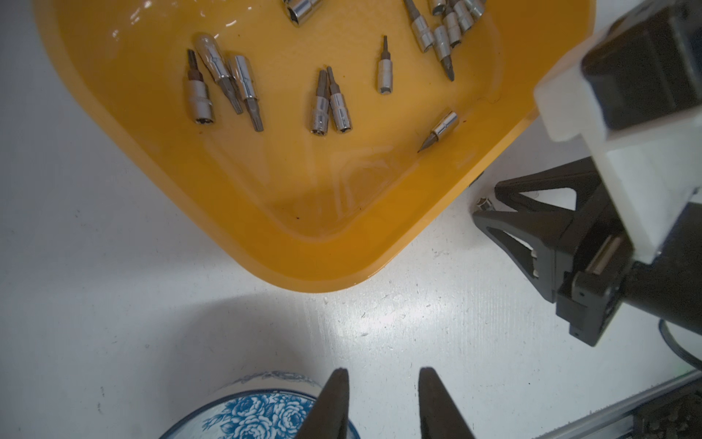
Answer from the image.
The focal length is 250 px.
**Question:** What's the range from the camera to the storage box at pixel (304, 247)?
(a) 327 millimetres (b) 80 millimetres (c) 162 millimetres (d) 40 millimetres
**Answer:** c

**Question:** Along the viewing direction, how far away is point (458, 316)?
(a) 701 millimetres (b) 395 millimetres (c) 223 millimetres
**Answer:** c

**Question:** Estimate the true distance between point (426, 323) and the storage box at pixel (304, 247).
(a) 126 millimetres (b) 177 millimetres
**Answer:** a

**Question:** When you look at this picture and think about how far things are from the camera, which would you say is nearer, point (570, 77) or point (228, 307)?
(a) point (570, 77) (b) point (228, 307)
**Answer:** a

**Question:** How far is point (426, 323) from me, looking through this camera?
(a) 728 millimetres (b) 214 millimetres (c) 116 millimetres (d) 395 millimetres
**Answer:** b

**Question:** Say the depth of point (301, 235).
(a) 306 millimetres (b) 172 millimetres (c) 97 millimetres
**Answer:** b

